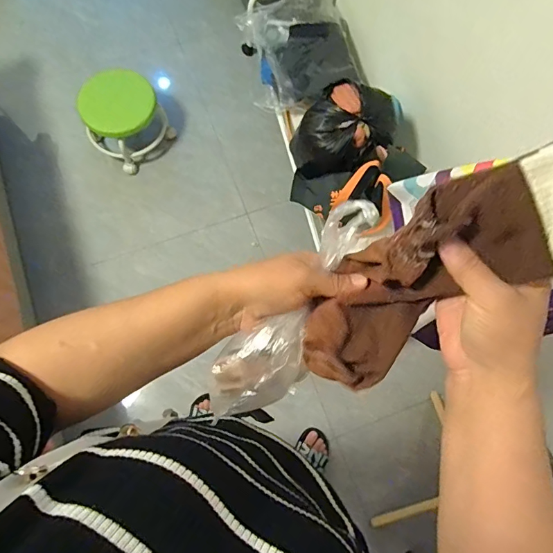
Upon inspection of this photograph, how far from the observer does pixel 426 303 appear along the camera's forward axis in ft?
1.110

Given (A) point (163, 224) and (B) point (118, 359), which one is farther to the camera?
(A) point (163, 224)

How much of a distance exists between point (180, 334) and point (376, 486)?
3.825 ft

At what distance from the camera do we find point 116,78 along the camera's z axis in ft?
4.747

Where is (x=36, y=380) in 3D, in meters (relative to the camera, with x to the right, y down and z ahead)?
(-0.183, 0.079, 0.324)

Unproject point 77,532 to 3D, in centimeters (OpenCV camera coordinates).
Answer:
(-9.4, 12.1, 20.1)

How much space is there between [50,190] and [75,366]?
1524mm

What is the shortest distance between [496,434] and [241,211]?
4.527 feet

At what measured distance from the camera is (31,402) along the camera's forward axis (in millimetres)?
317

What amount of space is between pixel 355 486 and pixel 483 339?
1183 millimetres

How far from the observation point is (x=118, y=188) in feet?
5.225

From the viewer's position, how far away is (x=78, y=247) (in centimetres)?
153.4

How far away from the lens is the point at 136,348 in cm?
34.5

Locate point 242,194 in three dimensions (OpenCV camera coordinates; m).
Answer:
(-0.126, -0.308, 1.596)

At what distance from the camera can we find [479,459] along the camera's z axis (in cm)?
29.0

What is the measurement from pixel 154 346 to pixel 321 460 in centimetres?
106.8

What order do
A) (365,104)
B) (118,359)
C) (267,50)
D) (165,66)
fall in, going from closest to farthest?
(118,359), (365,104), (267,50), (165,66)

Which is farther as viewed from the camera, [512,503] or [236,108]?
[236,108]

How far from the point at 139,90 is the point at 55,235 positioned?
23.47 inches

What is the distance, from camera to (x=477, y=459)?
29.1 cm

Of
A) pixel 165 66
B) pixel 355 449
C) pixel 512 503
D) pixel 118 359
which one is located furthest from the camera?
pixel 165 66

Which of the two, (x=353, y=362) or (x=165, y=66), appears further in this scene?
(x=165, y=66)

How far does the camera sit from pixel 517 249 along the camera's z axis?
273 mm
